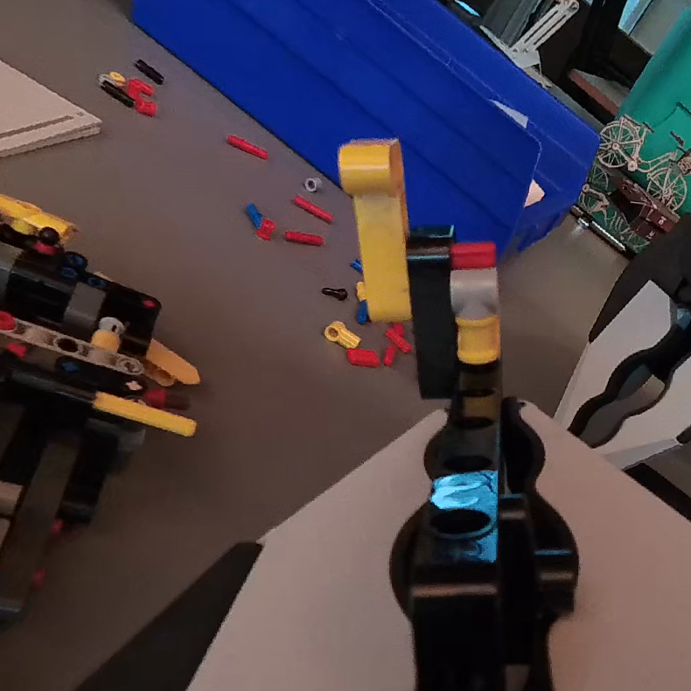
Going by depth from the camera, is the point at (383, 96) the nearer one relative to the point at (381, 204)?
nope
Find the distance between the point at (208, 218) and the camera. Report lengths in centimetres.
37.8
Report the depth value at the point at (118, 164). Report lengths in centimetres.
37.8
